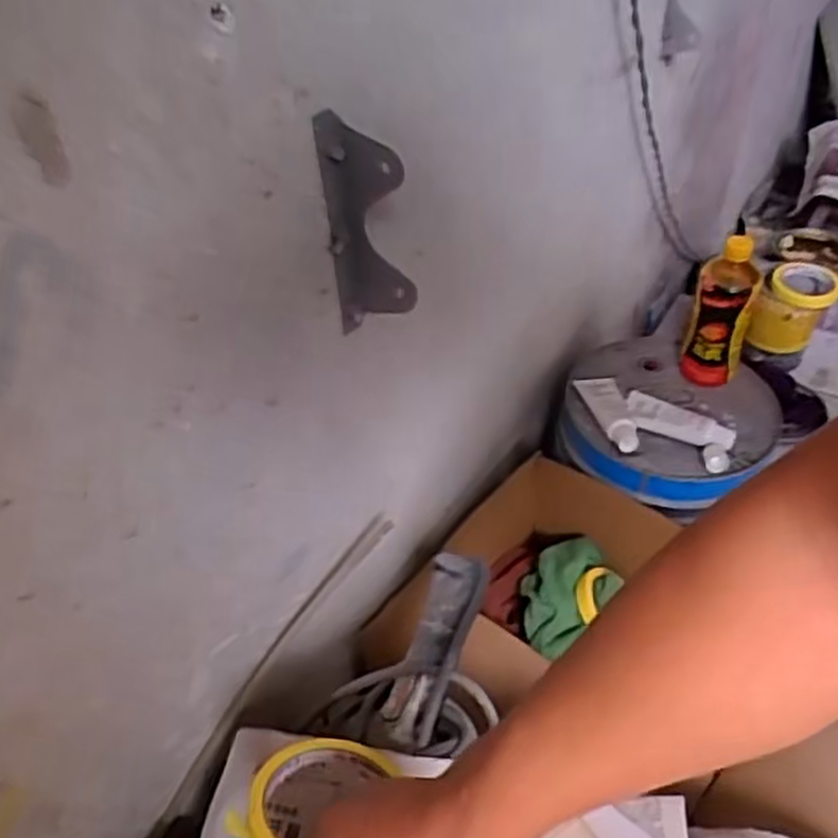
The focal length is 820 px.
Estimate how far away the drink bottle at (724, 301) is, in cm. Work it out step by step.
Endpoints: (742, 234), (699, 385)
Actual span ~ 19.4 cm
Span in pixels = sqrt((742 - 699)**2 + (385 - 234)**2) = 157 px
Depth = focal length * actual span / span in pixels = 820 * 19.4 / 157 = 101.3 cm
